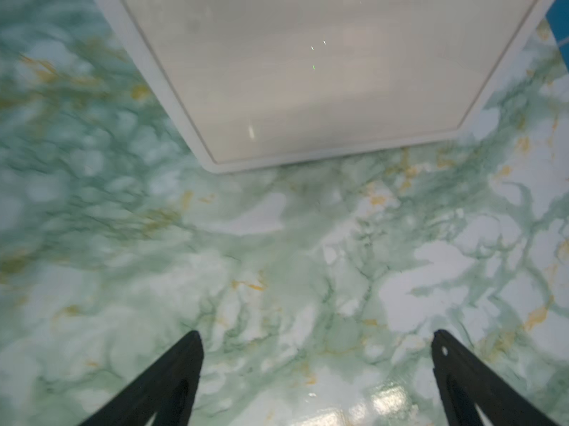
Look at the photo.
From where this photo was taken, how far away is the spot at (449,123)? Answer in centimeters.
18.7 cm.

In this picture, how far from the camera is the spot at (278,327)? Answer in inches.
7.8 in.

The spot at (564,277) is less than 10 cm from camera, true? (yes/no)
No.

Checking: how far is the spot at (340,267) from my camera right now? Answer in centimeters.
20.2 cm.

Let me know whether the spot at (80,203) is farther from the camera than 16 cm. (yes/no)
Yes.

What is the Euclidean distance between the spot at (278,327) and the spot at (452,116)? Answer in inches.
8.5 in.

